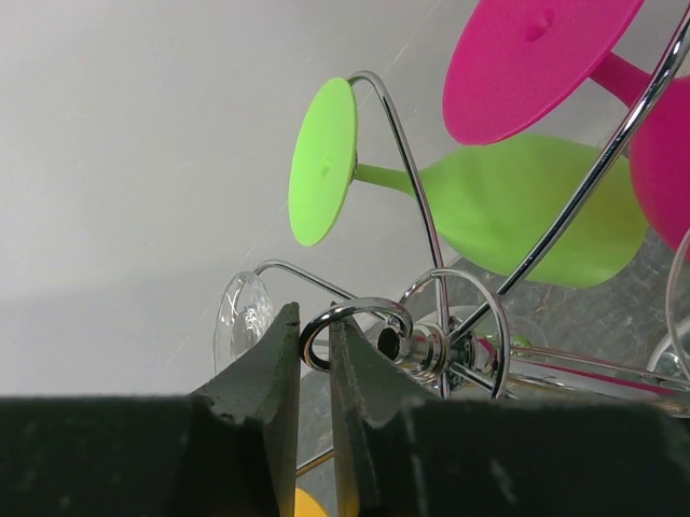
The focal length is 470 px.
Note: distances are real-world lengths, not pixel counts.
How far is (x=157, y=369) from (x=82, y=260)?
0.293 m

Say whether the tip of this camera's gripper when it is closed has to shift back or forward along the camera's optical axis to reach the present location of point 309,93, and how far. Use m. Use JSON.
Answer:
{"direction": "forward", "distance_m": 0.250}

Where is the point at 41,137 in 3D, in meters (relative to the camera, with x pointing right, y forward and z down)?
(-0.265, 0.389, -0.106)

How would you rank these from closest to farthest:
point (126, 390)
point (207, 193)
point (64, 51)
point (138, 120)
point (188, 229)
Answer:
point (64, 51)
point (138, 120)
point (207, 193)
point (188, 229)
point (126, 390)

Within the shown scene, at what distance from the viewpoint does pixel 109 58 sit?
347 millimetres

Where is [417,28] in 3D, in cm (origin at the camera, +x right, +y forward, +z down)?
(5.7, 36.9, -18.1)

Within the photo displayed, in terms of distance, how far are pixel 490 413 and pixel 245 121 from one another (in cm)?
40.9

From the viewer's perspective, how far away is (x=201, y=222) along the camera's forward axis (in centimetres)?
50.1

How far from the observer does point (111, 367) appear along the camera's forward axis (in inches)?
28.22

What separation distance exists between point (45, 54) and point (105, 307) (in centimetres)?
34.7

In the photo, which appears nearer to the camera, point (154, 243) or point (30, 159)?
point (30, 159)

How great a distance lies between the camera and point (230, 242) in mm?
534

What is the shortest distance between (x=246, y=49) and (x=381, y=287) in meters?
0.382

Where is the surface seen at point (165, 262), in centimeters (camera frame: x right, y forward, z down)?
(-21.4, 54.2, 0.4)

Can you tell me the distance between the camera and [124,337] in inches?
25.83

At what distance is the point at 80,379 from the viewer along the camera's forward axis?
73.0 centimetres

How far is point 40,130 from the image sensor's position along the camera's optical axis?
1.259 feet

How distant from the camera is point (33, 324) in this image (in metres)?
0.596

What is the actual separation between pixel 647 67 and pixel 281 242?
0.394 meters

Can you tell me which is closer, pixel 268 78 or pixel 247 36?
pixel 247 36

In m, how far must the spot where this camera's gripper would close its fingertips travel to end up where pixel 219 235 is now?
0.396

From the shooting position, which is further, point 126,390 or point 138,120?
point 126,390

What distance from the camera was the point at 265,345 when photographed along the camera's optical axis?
4.28 inches

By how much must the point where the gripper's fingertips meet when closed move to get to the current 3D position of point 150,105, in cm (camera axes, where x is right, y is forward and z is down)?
(-15.5, 23.4, -14.7)

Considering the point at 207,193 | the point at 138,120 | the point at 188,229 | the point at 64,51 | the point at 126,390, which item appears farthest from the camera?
the point at 126,390

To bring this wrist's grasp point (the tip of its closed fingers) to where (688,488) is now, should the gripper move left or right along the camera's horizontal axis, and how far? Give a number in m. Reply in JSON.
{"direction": "right", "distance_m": 0.032}

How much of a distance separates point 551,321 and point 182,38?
0.420 metres
